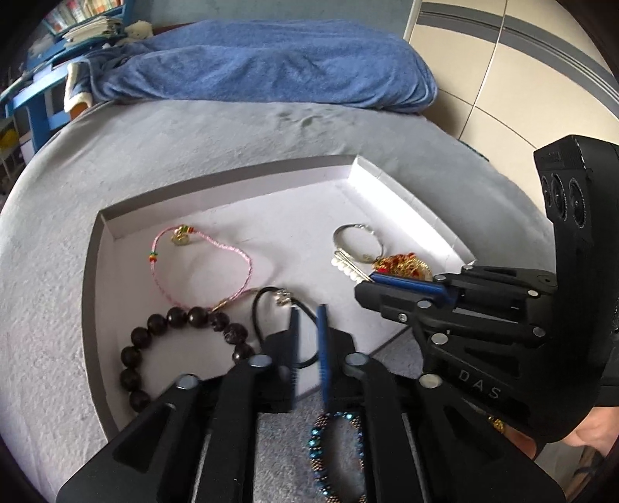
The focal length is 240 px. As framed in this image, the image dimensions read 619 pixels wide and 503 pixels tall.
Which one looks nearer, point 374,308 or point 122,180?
point 374,308

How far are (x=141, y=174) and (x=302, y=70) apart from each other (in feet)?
2.106

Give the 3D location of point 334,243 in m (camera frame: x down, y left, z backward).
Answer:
(-0.011, -0.021, -0.209)

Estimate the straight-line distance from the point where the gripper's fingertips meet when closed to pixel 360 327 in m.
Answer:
0.049

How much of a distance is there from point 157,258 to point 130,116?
0.534 meters

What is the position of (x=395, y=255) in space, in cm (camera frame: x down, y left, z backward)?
(0.0, -7.8, -20.9)

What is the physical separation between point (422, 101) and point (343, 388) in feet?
3.222

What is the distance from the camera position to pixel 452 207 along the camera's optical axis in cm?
31.8

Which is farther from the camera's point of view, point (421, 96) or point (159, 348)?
point (421, 96)

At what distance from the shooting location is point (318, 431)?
0.108 meters

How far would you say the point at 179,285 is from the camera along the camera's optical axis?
0.155 metres

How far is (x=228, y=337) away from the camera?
129mm

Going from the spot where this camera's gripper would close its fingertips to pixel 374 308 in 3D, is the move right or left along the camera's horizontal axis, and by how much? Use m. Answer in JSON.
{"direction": "right", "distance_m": 0.039}

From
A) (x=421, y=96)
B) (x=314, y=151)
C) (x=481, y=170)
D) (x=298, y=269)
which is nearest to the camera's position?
(x=298, y=269)

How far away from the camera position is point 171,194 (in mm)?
181

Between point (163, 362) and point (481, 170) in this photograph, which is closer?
point (163, 362)

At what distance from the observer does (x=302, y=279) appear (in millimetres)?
179

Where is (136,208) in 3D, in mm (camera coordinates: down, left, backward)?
(-41, 152, -166)

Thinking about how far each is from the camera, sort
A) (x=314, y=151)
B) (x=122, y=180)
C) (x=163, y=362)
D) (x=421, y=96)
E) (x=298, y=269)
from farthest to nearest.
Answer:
(x=421, y=96)
(x=314, y=151)
(x=122, y=180)
(x=298, y=269)
(x=163, y=362)

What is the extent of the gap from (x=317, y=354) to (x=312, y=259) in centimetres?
7.9

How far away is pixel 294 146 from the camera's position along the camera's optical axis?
0.344 m

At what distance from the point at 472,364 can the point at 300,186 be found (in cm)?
23.6

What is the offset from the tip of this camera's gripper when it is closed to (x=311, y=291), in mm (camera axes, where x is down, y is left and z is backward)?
(-9, -1, -43)

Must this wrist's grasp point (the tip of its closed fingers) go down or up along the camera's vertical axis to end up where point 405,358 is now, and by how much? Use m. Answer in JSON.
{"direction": "down", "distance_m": 0.038}

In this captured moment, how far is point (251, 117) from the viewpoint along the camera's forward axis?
0.426 meters

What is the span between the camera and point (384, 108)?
2.431 feet

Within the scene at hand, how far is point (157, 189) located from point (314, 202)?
0.155 m
